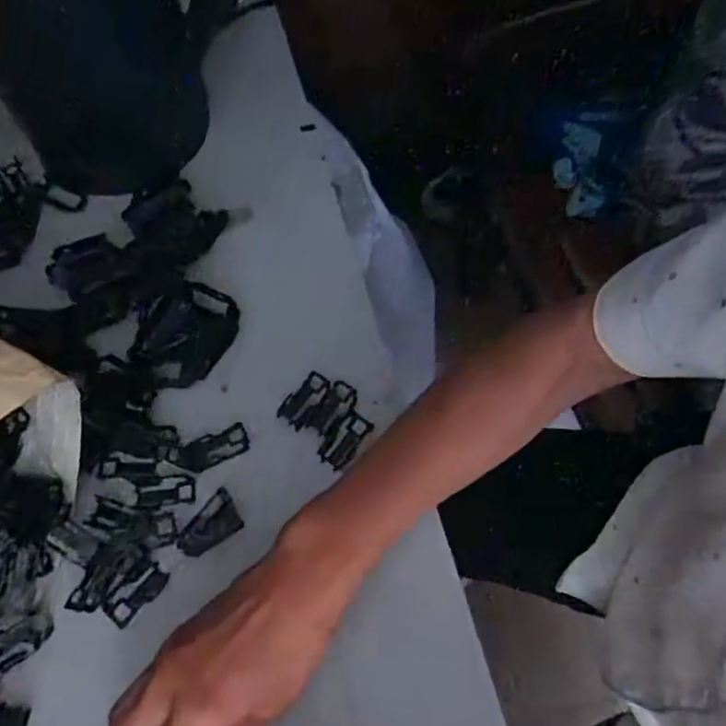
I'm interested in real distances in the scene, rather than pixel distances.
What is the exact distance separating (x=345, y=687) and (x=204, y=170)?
1.287 feet

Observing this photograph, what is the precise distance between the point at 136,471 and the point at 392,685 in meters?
0.209

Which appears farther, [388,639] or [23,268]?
[23,268]

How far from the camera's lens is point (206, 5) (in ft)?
1.768

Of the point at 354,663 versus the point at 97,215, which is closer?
the point at 354,663

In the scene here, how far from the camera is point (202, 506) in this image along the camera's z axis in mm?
405

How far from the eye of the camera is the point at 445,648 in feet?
1.177

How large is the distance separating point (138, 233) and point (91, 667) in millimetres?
306

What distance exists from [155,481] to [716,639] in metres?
0.342

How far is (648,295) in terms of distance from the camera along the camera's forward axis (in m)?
0.317

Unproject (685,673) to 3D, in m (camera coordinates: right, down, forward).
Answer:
(0.187, 0.180, 0.368)

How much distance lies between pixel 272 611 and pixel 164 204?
1.083 feet

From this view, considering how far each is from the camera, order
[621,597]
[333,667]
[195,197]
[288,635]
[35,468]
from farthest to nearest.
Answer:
1. [195,197]
2. [621,597]
3. [35,468]
4. [333,667]
5. [288,635]

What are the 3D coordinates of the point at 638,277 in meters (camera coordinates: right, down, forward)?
(0.140, -0.043, 0.324)

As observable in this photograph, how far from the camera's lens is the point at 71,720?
359 mm

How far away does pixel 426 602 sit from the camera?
0.368 meters

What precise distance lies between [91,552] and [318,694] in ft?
0.529

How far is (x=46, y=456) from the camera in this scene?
1.298 ft

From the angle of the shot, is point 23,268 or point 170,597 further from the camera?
point 23,268

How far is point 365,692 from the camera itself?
354 millimetres

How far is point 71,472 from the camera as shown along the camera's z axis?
39.5 cm

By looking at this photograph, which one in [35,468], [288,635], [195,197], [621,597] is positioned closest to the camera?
[288,635]

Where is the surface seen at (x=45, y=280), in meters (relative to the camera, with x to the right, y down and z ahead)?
(-0.243, -0.063, 0.485)
